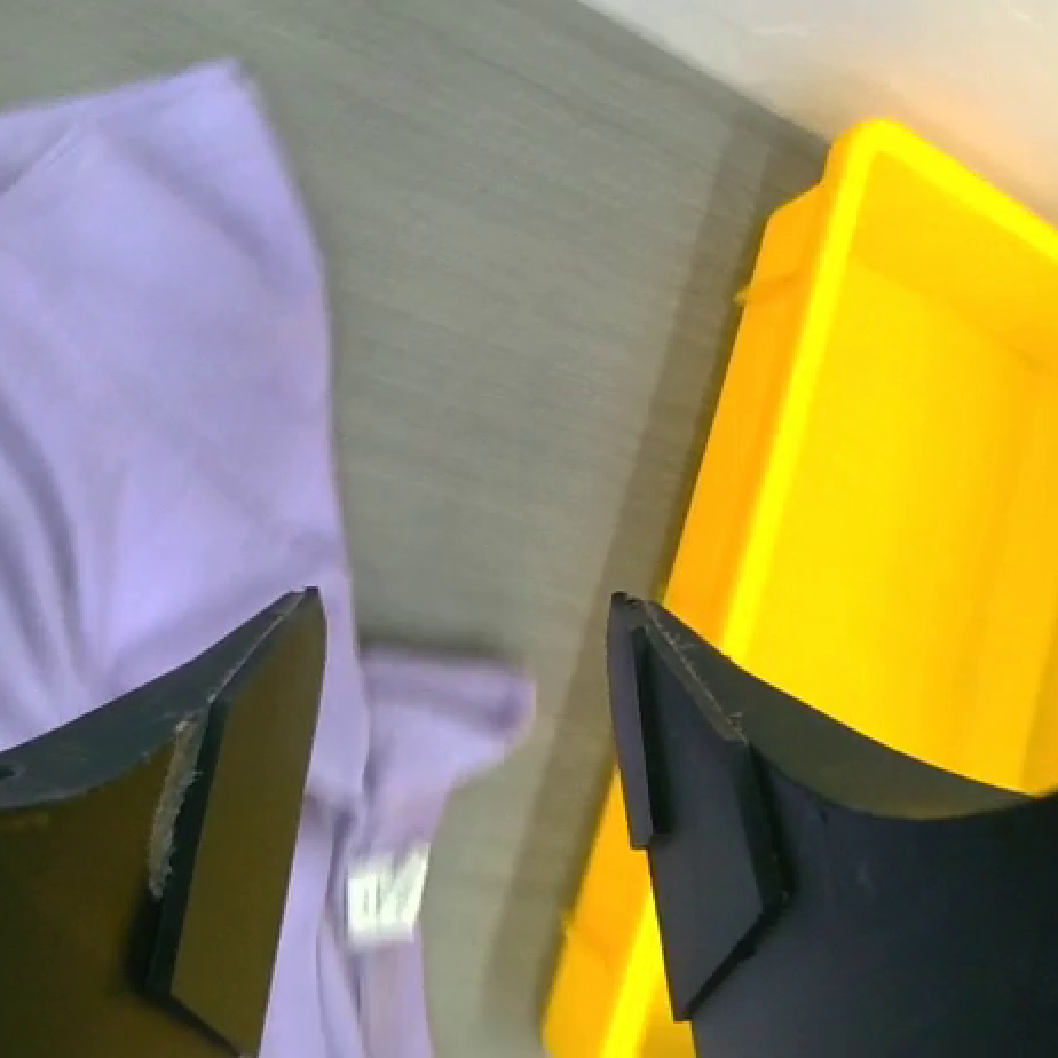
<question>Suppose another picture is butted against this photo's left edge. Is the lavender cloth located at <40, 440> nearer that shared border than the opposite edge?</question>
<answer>yes</answer>
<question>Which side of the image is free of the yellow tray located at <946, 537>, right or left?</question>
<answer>left</answer>
